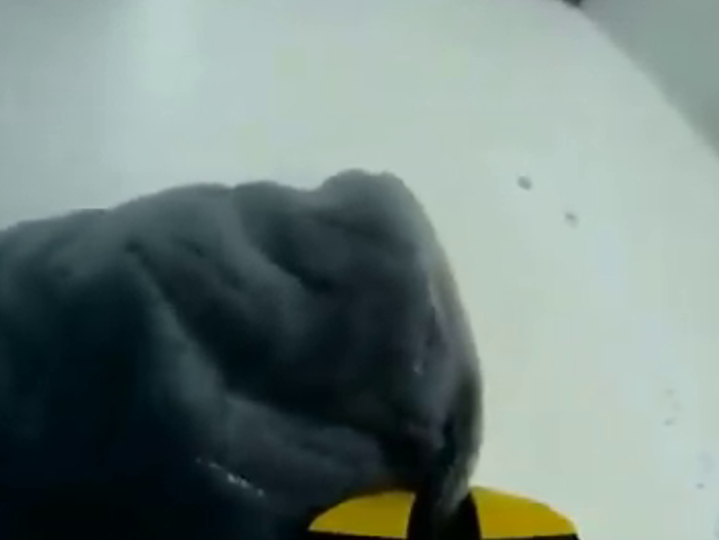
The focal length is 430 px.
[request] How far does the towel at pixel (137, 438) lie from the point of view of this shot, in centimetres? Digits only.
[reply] 8.5
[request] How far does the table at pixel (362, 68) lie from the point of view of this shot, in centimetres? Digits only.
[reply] 23.2
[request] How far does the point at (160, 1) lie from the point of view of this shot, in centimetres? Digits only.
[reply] 21.5
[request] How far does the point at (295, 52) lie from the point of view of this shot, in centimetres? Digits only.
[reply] 22.1
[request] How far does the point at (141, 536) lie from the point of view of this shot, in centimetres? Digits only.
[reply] 7.7
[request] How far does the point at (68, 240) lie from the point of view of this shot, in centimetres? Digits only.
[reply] 10.3
